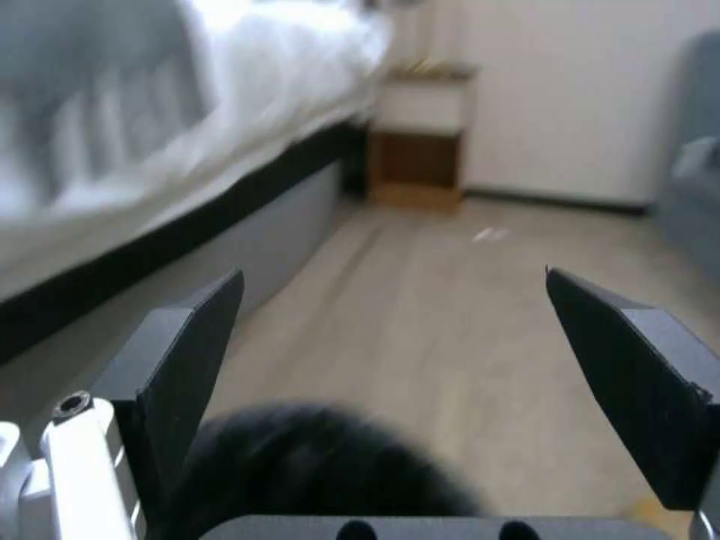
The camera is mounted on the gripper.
Which one is farther, camera-wise: the point at [565, 360] or the point at [409, 179]?
The point at [409, 179] is deeper.
Which sits closer to the camera, the point at [361, 67] or the point at [496, 37], in this frame?
The point at [361, 67] is nearer the lens.
Is the point at [299, 325] nearer the camera than the point at [610, 196], or is it the reverse?
That's the point at [299, 325].
Say how far the point at [409, 179] is from the point at [299, 325].
roughly 1.13 meters
